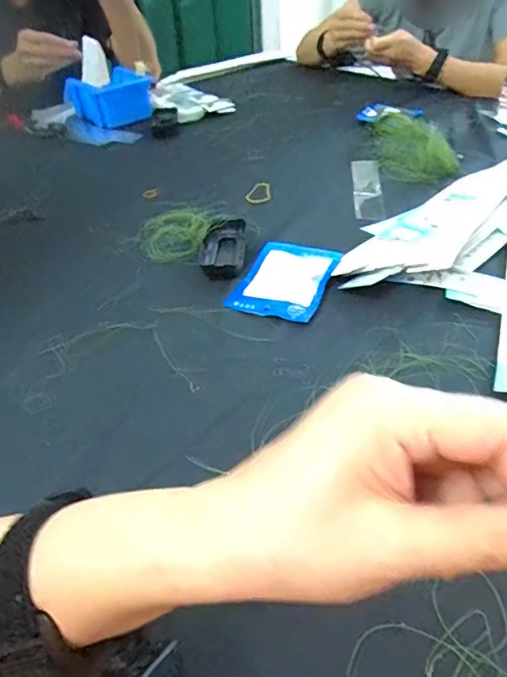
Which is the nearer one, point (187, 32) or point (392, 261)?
point (392, 261)

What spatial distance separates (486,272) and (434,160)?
253 mm

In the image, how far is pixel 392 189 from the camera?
724 millimetres

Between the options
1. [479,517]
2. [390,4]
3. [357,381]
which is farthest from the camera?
[390,4]

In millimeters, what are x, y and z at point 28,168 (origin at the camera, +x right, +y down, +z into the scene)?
(-367, -278, 819)

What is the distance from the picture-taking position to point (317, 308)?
52.7 centimetres

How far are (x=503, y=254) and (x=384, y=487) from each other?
505 mm

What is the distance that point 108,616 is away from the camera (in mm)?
193

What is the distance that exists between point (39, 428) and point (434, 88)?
995 millimetres

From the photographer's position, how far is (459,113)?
970 millimetres

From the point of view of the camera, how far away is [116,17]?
3.168ft

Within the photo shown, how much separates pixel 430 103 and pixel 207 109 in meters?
0.453

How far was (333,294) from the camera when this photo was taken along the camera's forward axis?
54.2 cm

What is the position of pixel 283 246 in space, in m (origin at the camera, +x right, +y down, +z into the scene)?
(0.037, -0.114, 0.616)

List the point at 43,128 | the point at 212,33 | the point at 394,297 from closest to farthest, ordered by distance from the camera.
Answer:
the point at 394,297 → the point at 43,128 → the point at 212,33

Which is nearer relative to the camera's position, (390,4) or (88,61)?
(390,4)

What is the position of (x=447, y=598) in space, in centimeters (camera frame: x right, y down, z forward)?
(12.0, 16.1, 31.0)

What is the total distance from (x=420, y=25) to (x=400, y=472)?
4.047 ft

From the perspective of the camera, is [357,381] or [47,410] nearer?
[357,381]

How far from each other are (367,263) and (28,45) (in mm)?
698

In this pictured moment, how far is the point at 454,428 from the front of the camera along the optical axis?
0.161 metres

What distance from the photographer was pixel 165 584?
17.7 centimetres

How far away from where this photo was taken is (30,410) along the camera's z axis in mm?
645
